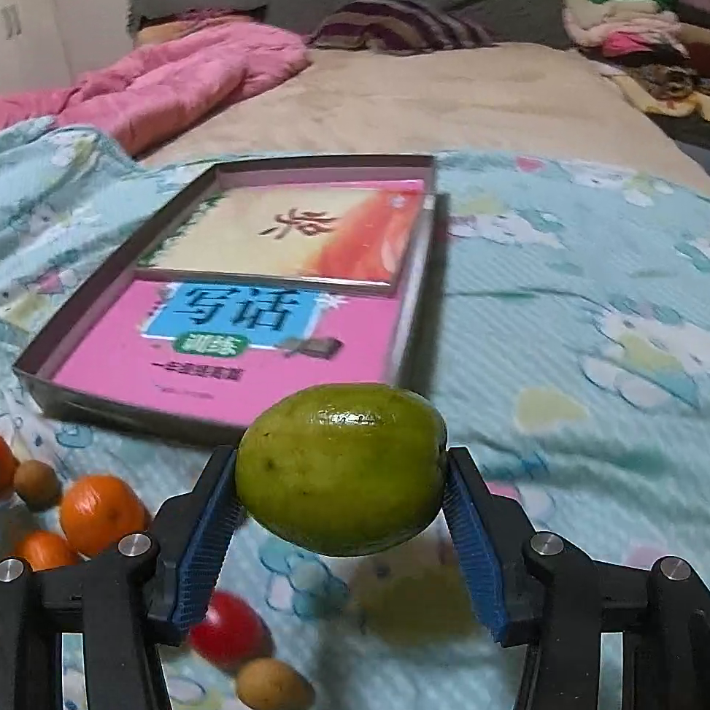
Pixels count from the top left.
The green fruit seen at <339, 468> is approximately 0.05 metres in width.
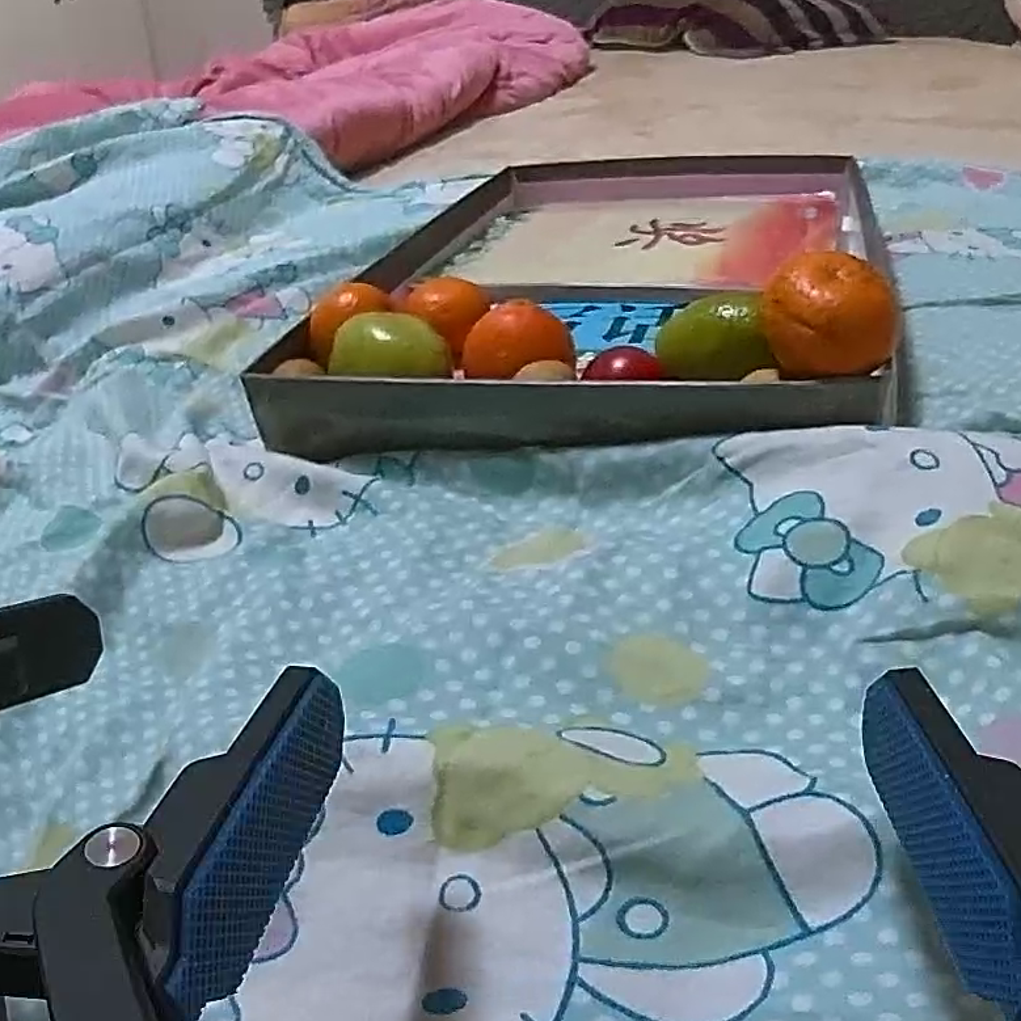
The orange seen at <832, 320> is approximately 0.04 metres in width.
